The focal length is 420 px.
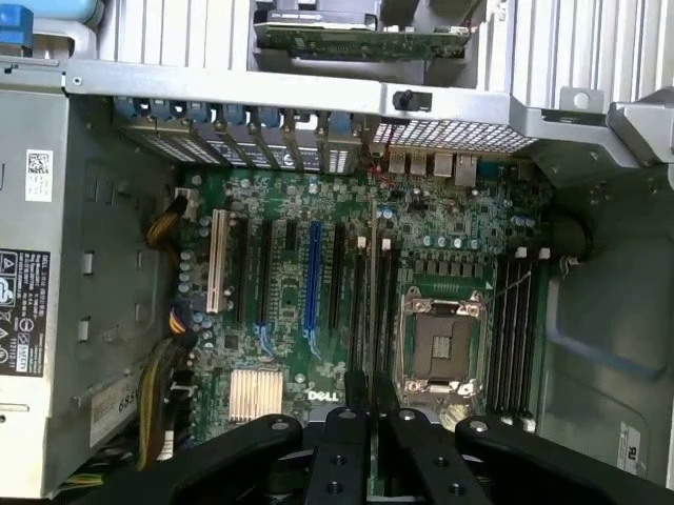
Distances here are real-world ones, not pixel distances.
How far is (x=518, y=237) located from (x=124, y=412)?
1.128 feet

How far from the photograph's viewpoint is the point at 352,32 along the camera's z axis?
11.66 inches

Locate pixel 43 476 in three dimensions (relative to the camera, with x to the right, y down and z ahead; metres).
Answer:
(-0.153, 0.115, 0.214)

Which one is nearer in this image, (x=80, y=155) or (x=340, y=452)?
(x=340, y=452)

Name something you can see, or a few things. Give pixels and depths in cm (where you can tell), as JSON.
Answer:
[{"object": "empty processor socket", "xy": [441, 348], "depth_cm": 36.1}, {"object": "ram", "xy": [371, 305]}]

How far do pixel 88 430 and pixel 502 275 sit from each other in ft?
1.080

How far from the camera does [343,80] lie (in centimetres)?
20.7

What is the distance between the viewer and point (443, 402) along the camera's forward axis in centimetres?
35.9

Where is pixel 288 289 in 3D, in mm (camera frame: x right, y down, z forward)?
(-42, 28, 360)

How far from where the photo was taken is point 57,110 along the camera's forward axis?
0.678ft

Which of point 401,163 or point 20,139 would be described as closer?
point 20,139

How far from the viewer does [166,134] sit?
254 mm

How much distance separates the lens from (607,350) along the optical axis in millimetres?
285

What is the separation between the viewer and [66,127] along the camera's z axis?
20.7cm

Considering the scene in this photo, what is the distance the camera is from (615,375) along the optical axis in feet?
0.901

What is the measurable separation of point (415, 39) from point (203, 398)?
1.104ft

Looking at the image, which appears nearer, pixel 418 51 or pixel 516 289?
pixel 418 51

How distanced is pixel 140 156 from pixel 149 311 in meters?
0.118
